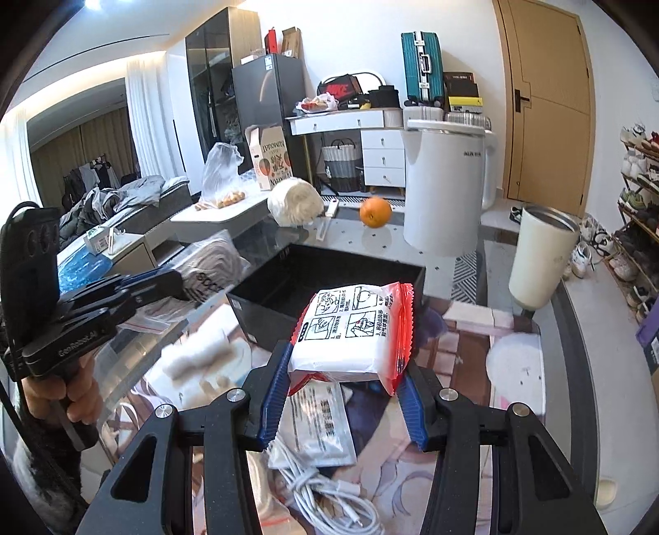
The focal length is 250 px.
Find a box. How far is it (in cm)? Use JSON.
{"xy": [293, 275], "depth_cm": 33.7}
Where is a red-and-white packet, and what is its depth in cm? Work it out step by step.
Position in the image: (353, 333)
Edges: (292, 338), (412, 338)
Apparent size = 412 − 292 = 120 px
Physical size ≈ 5.5 cm
Depth = focal length × physical size ÷ apparent size = 250 × 5.5 ÷ 120 = 11.5 cm
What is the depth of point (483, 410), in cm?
6.9
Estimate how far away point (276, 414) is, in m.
0.080
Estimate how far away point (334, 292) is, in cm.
13.0
